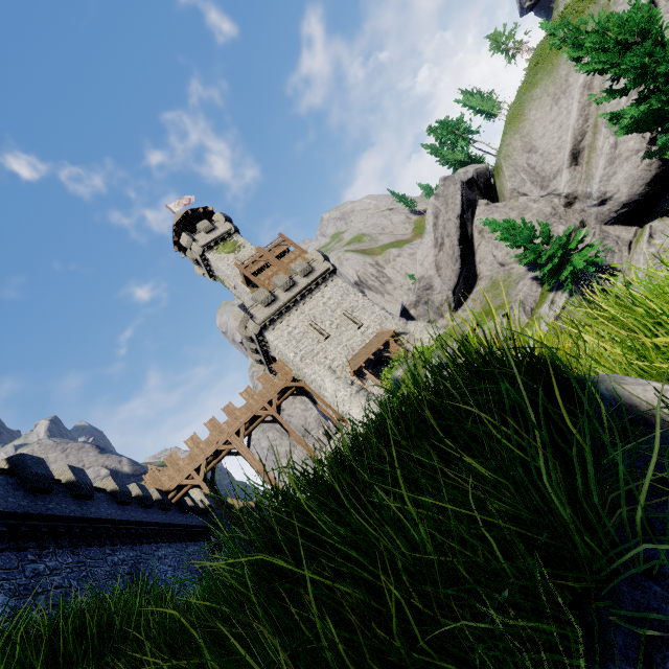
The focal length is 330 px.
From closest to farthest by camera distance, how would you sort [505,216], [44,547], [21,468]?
1. [44,547]
2. [21,468]
3. [505,216]

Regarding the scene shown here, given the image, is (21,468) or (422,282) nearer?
(21,468)

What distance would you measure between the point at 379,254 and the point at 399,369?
51.0m

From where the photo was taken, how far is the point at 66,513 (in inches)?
603

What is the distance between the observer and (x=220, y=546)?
2483 centimetres

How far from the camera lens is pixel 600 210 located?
1212 inches

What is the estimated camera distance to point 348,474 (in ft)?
7.36

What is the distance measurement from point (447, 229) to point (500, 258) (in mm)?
6417

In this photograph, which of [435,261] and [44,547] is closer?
[44,547]

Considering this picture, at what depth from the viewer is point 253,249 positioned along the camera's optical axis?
40875 mm

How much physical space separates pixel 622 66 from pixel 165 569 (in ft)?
90.4

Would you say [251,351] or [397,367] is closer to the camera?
[397,367]

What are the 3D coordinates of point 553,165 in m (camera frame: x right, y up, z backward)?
(21.50, 16.58, -32.84)

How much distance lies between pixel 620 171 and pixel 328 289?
90.4 feet

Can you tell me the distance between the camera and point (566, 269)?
2684 cm

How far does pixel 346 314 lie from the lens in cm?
3209

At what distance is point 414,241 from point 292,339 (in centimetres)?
4009

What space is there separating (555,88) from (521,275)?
1869cm

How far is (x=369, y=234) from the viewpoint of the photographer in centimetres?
7219

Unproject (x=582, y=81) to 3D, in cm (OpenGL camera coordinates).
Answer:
(2280, 2328, -3072)

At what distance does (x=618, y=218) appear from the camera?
101 feet

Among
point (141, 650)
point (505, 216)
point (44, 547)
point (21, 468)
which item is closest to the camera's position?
point (141, 650)

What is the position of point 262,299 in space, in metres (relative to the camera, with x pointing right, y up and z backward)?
(-6.83, 3.34, -31.91)
